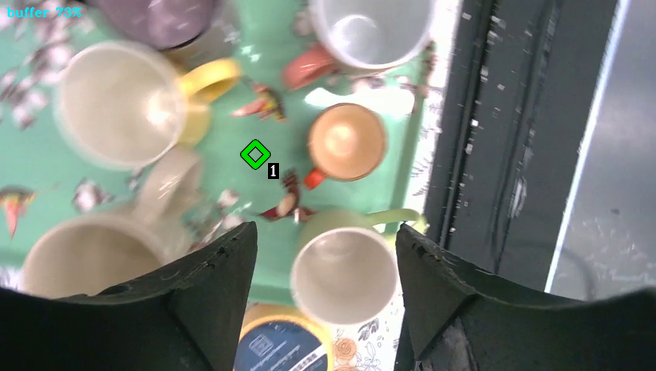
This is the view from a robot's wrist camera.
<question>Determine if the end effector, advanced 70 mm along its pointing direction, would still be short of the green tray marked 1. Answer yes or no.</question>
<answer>Yes</answer>
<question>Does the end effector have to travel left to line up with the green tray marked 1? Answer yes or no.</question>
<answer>Yes</answer>
